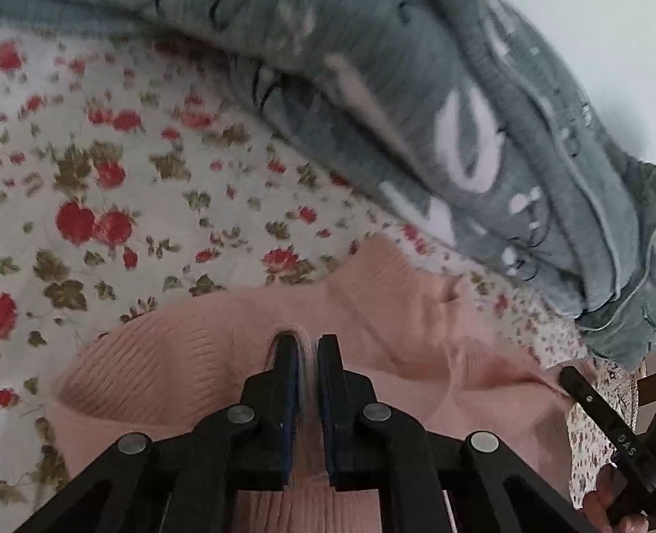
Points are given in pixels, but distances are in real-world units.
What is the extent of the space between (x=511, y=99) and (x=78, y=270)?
32.2 cm

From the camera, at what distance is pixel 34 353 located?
10.3 centimetres

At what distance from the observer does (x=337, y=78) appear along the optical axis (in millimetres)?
196

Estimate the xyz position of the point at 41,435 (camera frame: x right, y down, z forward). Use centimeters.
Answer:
(-11.2, 6.9, 9.0)

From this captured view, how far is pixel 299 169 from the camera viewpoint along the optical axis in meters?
0.242

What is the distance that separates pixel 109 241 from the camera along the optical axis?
0.479 feet

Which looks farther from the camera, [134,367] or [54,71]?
[54,71]

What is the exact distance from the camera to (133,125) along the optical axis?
0.177 m

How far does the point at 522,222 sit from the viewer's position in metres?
0.307

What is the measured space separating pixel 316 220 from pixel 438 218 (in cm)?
12.3

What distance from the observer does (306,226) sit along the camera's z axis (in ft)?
0.740

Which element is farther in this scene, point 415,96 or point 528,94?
point 528,94

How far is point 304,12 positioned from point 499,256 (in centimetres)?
30.2

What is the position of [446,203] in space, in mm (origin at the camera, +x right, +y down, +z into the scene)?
(104, -55, 292)

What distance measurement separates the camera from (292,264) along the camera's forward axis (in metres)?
0.208

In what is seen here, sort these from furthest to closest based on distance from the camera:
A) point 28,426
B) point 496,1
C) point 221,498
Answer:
point 496,1
point 28,426
point 221,498

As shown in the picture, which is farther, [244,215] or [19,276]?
[244,215]

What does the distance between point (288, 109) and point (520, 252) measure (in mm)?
293

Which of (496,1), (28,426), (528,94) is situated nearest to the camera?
(28,426)

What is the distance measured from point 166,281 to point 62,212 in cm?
6.6

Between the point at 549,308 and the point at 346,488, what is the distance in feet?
1.545

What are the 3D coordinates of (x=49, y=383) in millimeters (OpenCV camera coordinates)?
(-112, 49, 102)

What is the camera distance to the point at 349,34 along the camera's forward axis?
0.170 m
